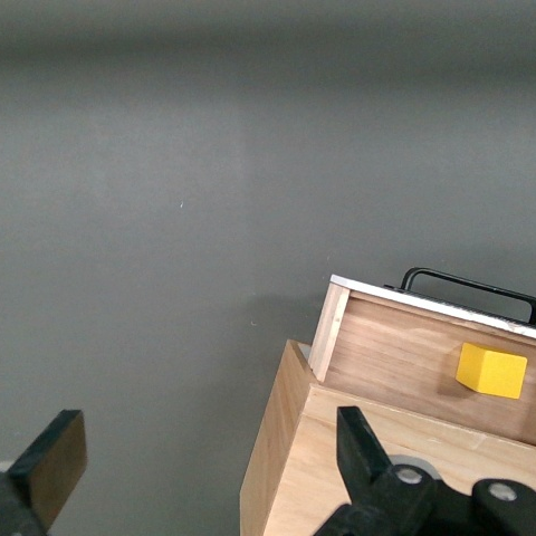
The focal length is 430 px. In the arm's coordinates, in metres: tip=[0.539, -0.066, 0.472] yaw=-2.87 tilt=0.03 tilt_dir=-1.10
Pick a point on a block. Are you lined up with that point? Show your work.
Block: at (491, 370)
Where the gripper would land: (235, 295)
Offset right in the picture ≈ 0.284 m
Offset up in the picture ≈ -0.068 m
Picture right, in the arm's axes = (cos(yaw), sin(yaw)) = (cos(-2.87), sin(-2.87)) = (-0.963, -0.268)
Picture up, in the arm's axes = (-sin(yaw), cos(yaw)) = (0.268, -0.963)
Move = offset right × picture right + offset up × picture up = 0.284 × (-0.963, -0.268) + (-0.068) × (0.268, -0.963) = (-0.292, -0.011) m
Target = tip + move = (0.539, -0.066) + (-0.292, -0.011) = (0.247, -0.077) m
Length of the move = √((-0.292)² + (-0.011)²) = 0.292 m
Lined up (within 0.02 m)? 0.292 ≥ 0.02, so no
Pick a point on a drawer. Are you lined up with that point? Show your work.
Drawer: at (437, 345)
Where the gripper would land: (235, 295)
Offset right in the picture ≈ 0.244 m
Offset up in the picture ≈ -0.050 m
Picture right, in the arm's axes = (cos(yaw), sin(yaw)) = (cos(-2.87), sin(-2.87)) = (-0.963, -0.268)
Picture up, in the arm's axes = (-sin(yaw), cos(yaw)) = (0.268, -0.963)
Move = offset right × picture right + offset up × picture up = 0.244 × (-0.963, -0.268) + (-0.050) × (0.268, -0.963) = (-0.248, -0.017) m
Target = tip + move = (0.539, -0.066) + (-0.248, -0.017) = (0.291, -0.083) m
Length of the move = √((-0.248)² + (-0.017)²) = 0.249 m
Lined up (within 0.02 m)? 0.249 ≥ 0.02, so no
